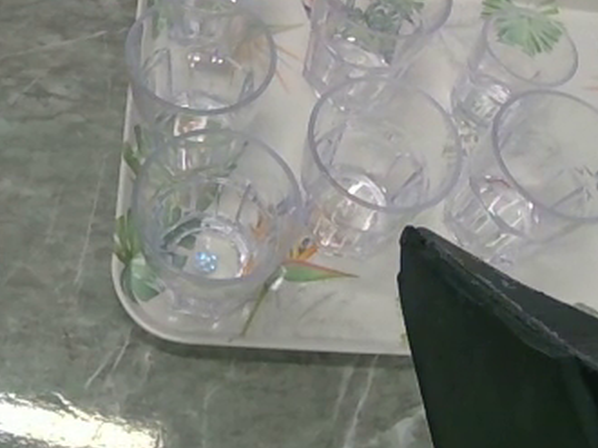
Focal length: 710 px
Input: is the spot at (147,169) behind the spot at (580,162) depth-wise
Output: nope
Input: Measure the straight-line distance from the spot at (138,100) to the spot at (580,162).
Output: 31 centimeters
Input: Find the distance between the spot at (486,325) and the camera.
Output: 10 centimeters.
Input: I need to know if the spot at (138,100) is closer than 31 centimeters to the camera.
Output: nope
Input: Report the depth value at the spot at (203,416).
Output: 39 centimeters from the camera.
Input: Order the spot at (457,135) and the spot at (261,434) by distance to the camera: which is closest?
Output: Should be the spot at (261,434).
